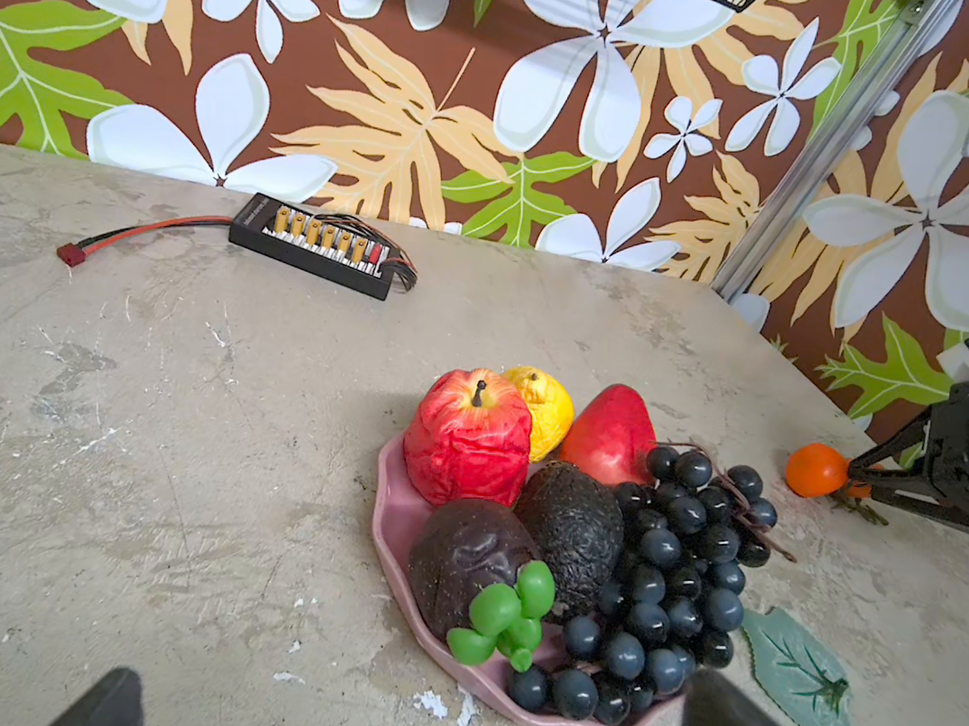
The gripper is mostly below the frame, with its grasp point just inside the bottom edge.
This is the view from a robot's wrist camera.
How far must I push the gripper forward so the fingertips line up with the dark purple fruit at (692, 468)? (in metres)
Estimated 0.188 m.

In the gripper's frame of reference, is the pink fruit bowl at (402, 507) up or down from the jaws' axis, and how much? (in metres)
In the end effector's frame, the vertical correction needed to align with the pink fruit bowl at (402, 507) is 0.113 m down.

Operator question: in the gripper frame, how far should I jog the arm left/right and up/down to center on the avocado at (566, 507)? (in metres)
In the gripper's own frame, pointing the fingers straight at the avocado at (566, 507) calls for a shift of 0.077 m to the right and 0.094 m down.

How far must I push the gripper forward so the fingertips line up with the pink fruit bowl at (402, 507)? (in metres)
Estimated 0.190 m.

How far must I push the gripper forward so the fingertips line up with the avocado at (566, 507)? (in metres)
Estimated 0.165 m.

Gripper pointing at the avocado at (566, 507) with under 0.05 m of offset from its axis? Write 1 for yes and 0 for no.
0

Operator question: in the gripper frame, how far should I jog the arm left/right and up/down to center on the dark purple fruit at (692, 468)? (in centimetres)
It's 14.8 cm to the right and 8.8 cm down.

